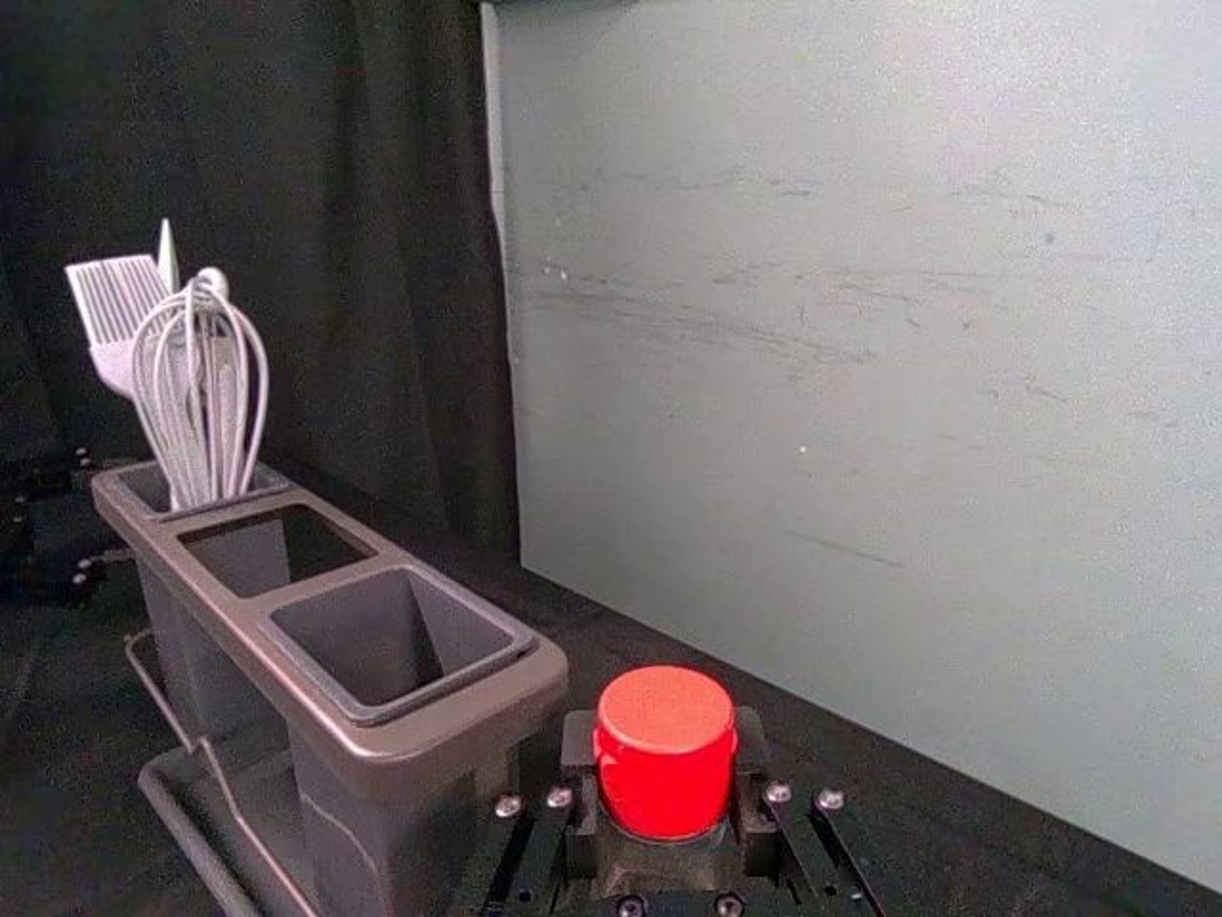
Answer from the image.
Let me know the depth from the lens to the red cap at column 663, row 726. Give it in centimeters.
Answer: It's roughly 13.2 centimeters from the lens.
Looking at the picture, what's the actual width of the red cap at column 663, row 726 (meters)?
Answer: Probably around 0.024 meters.
